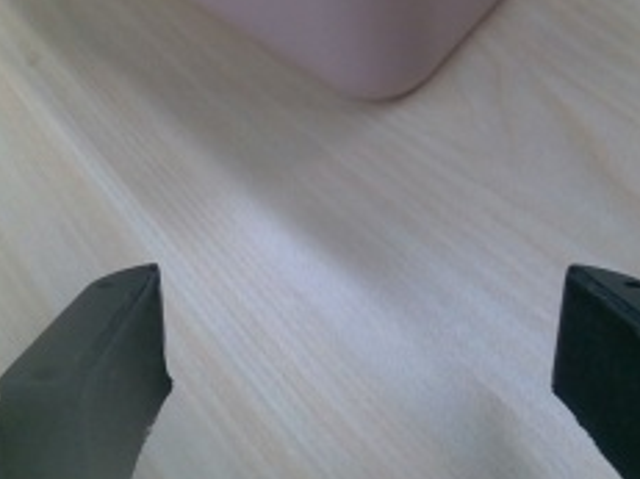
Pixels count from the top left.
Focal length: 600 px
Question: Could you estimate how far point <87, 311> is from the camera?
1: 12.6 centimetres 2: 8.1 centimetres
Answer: 2

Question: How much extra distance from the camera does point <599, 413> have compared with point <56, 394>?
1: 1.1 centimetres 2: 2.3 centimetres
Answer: 2

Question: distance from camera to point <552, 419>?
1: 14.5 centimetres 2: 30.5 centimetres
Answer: 1

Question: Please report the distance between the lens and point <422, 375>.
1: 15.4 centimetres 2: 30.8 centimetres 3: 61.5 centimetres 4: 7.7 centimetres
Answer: 1

